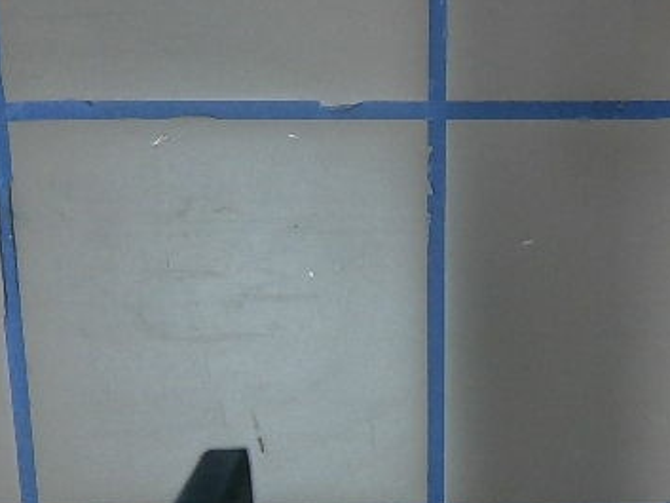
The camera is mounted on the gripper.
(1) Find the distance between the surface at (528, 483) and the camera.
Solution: It's 0.52 m away.
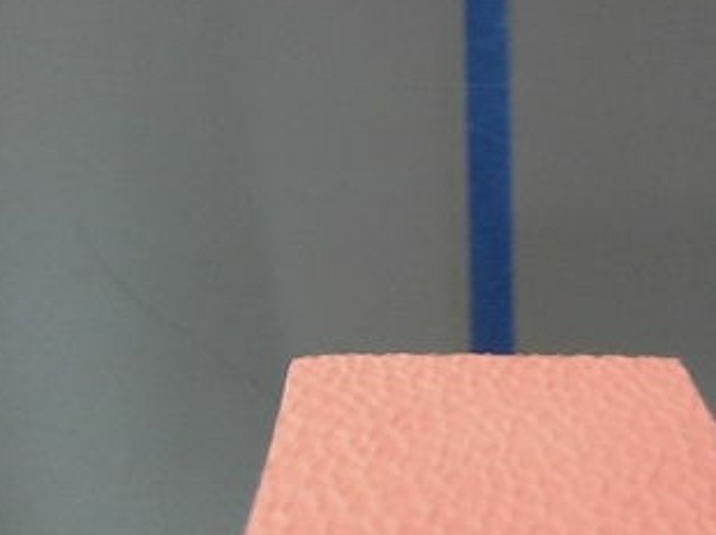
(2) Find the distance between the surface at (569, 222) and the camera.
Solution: It's 0.23 m away.
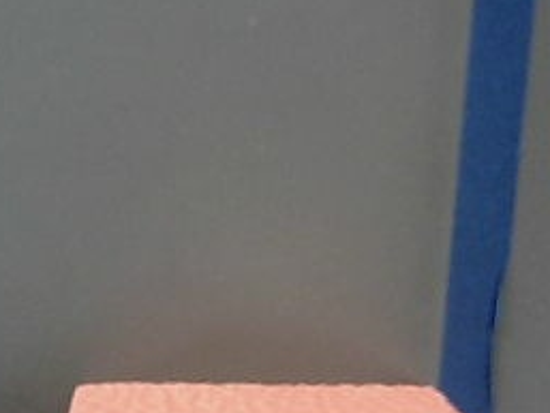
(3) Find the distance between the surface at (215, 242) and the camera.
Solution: It's 0.16 m away.
